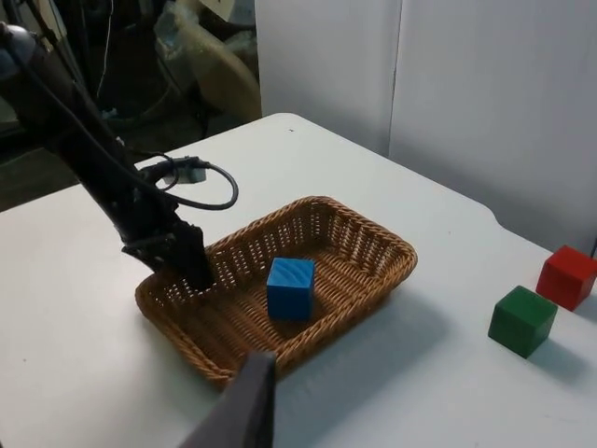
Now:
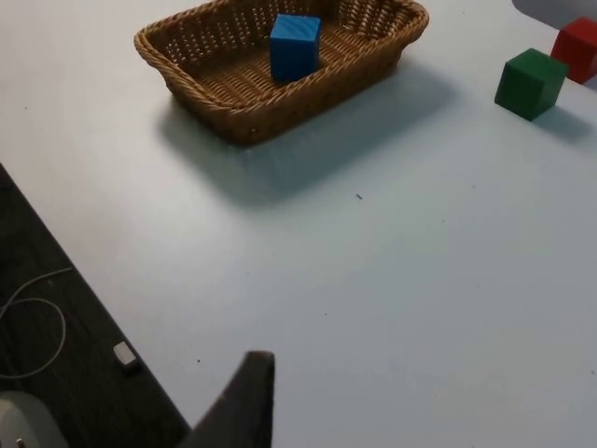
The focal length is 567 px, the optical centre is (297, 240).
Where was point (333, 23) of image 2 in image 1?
[326, 250]
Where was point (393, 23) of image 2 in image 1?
[383, 256]
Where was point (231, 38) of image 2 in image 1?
[229, 275]
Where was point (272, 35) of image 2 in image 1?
[269, 282]
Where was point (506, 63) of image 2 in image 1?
[497, 305]
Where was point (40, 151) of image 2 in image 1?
[37, 415]
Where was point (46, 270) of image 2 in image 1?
out of view
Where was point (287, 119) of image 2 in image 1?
[285, 369]
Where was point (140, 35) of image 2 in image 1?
[142, 291]
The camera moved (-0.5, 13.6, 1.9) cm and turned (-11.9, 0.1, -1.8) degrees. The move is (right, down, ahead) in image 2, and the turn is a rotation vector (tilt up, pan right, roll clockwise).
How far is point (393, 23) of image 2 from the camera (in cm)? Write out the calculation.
Match in image 1: (383, 256)
Lens distortion: small
Corrected for the turn = (383, 256) rotated by (11.9, -0.1, 1.8) degrees = (385, 140)
Disparity in y = 140 - 23 = 117 px
Pixels from centre = 140 - 240 = -100 px
Depth = (focal length * move down - pixels from centre * move ahead) / disparity = (567 * 13.6 - (-100) * 1.9) / 117 = (7711.2 - (-190)) / 117 = 7901.2 / 117 = 67.5 cm
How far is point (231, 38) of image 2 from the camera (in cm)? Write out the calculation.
Match in image 1: (229, 275)
Lens distortion: small
Corrected for the turn = (229, 275) rotated by (11.9, -0.1, 1.8) degrees = (228, 154)
Disparity in y = 154 - 38 = 116 px
Pixels from centre = 154 - 240 = -86 px
Depth = (focal length * move down - pixels from centre * move ahead) / disparity = (567 * 13.6 - (-86) * 1.9) / 116 = (7711.2 - (-163.4)) / 116 = 7874.6 / 116 = 67.9 cm
